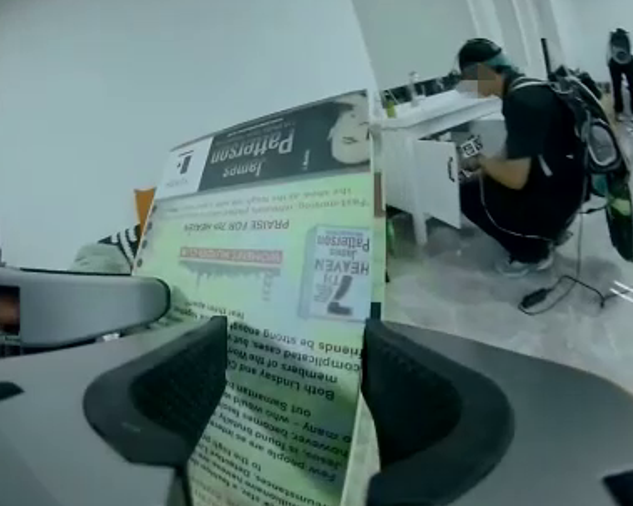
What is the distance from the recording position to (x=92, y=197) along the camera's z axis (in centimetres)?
121.5

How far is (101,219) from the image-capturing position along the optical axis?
128.8cm

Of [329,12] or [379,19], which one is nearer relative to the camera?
[329,12]

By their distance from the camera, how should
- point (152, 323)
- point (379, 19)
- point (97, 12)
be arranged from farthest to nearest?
1. point (379, 19)
2. point (97, 12)
3. point (152, 323)

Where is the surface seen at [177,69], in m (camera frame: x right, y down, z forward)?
(-0.806, -1.039, 1.073)

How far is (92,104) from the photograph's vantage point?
38.72 inches

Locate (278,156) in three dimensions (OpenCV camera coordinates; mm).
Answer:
(-18, -45, 110)

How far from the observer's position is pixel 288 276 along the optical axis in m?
0.105

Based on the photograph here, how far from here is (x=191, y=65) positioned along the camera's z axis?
3.575ft

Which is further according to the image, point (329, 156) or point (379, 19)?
point (379, 19)

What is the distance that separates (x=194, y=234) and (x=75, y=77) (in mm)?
1842

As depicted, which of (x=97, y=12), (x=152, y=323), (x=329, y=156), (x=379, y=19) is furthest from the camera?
(x=379, y=19)

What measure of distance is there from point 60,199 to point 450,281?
7.779 ft

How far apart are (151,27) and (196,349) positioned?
179.9cm

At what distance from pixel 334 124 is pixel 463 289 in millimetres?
1318

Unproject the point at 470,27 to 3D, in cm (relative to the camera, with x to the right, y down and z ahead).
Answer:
(159.1, -208.5, 164.7)

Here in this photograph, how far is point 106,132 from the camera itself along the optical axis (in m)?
1.086

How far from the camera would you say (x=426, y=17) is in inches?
58.38

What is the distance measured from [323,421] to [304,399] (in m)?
0.011

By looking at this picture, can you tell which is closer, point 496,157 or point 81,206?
point 496,157

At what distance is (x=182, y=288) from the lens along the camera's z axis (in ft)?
0.400

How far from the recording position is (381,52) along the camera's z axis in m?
1.490

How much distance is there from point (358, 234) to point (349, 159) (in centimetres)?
3.2
